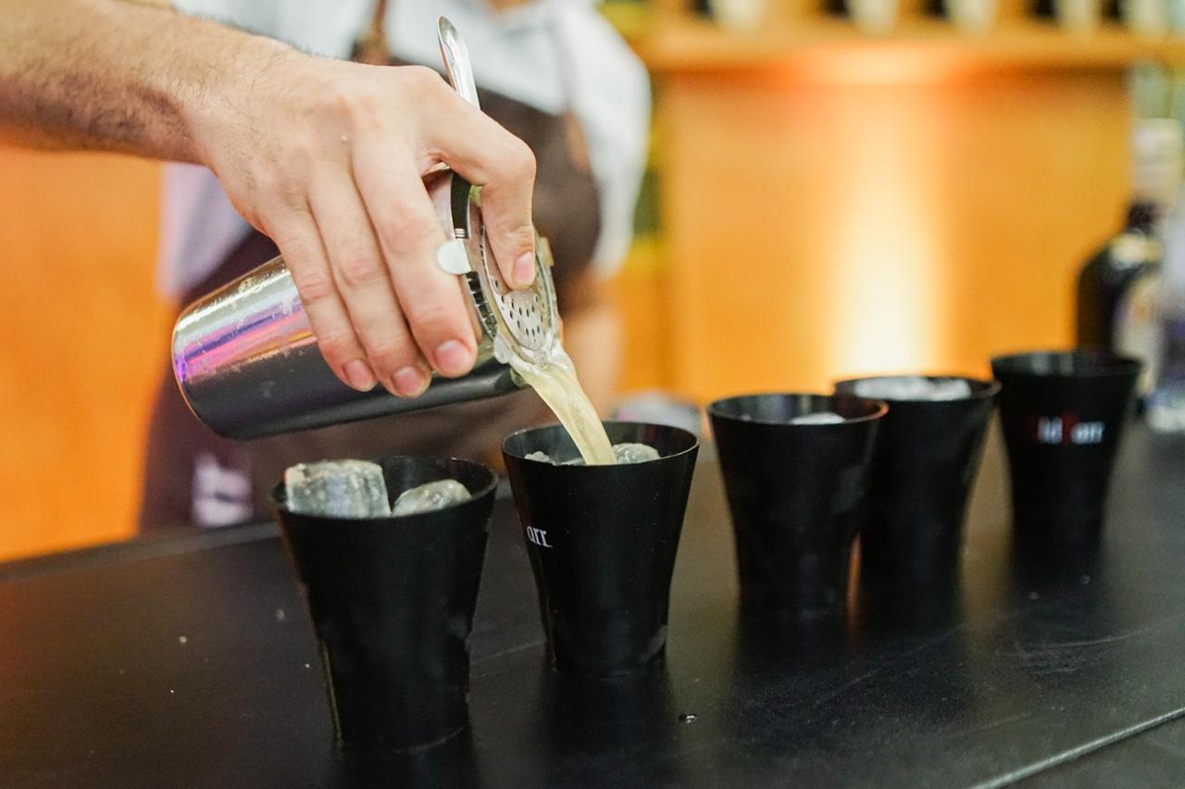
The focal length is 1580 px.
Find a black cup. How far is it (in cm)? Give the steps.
Location: (396, 607)
Edges: (384, 746), (407, 457)
Size in pixels = √((407 − 384)² + (746 − 457)²) = 290 px
Real size ≈ 11.4 cm
Depth = focal length × real size ÷ size in pixels = 1580 × 11.4 ÷ 290 = 62.1 cm
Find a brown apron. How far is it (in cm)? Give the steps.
Location: (453, 432)
Edges: (143, 529), (595, 198)
Size in pixels = √((595 − 143)² + (529 − 198)²) = 560 px
Real size ≈ 41.8 cm
Depth = focal length × real size ÷ size in pixels = 1580 × 41.8 ÷ 560 = 117.9 cm
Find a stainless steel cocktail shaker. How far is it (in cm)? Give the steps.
Location: (287, 364)
Edges: (184, 395), (546, 246)
Size in pixels = √((546 − 184)² + (395 − 246)²) = 391 px
Real size ≈ 17.5 cm
Depth = focal length × real size ÷ size in pixels = 1580 × 17.5 ÷ 391 = 70.7 cm
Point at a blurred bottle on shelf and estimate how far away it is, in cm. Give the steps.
Location: (1134, 255)
Edges: (1141, 397), (1163, 118)
Size in pixels = √((1163 − 1141)² + (397 − 118)²) = 280 px
Real size ≈ 20.2 cm
Depth = focal length × real size ÷ size in pixels = 1580 × 20.2 ÷ 280 = 114.0 cm
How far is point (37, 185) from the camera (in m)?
1.60
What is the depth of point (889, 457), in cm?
78.7
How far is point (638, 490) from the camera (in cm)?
65.8
